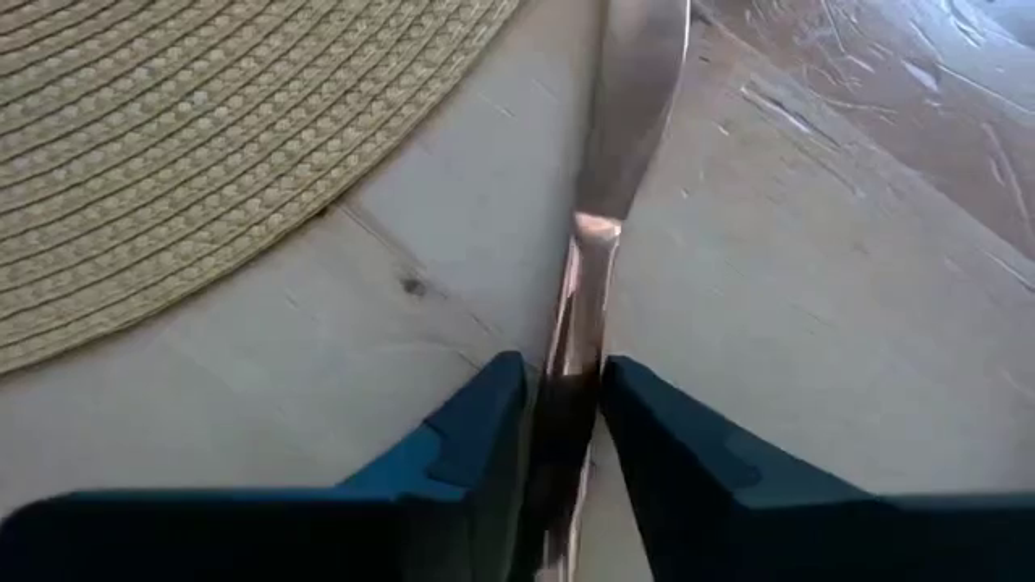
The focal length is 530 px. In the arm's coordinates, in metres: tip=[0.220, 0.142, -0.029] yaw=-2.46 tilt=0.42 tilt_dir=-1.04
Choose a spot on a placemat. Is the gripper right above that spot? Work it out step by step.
Placemat: at (212, 146)
Where the gripper would land: (567, 381)
Offset right in the image ≈ -0.069 m
Offset up in the image ≈ 0.046 m
Image right, in the arm's axes = (cos(yaw), sin(yaw)) = (cos(-2.46), sin(-2.46)) = (-0.777, -0.630)
Image up, in the arm's axes = (-sin(yaw), cos(yaw)) = (0.630, -0.777)
Move = offset right · image right + offset up · image up = -0.069 · (-0.777, -0.630) + 0.046 · (0.630, -0.777) = (0.083, 0.008) m
Target = tip + move = (0.220, 0.142) + (0.083, 0.008) = (0.303, 0.150) m
Distance to move = √(0.083² + 0.008²) = 0.083 m
Lined up (within 0.02 m)? 0.083 ≥ 0.02, so no
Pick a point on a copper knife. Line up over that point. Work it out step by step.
Copper knife: at (623, 120)
Where the gripper would land: (567, 381)
Offset right in the image ≈ 0.011 m
Offset up in the image ≈ 0.054 m
Image right, in the arm's axes = (cos(yaw), sin(yaw)) = (cos(-2.46), sin(-2.46)) = (-0.777, -0.630)
Image up, in the arm's axes = (-sin(yaw), cos(yaw)) = (0.630, -0.777)
Move = offset right · image right + offset up · image up = 0.011 · (-0.777, -0.630) + 0.054 · (0.630, -0.777) = (0.025, -0.049) m
Target = tip + move = (0.220, 0.142) + (0.025, -0.049) = (0.245, 0.093) m
Distance to move = √(0.025² + (-0.049)²) = 0.055 m
Lined up before the move (within 0.02 m)? 0.055 ≥ 0.02, so no
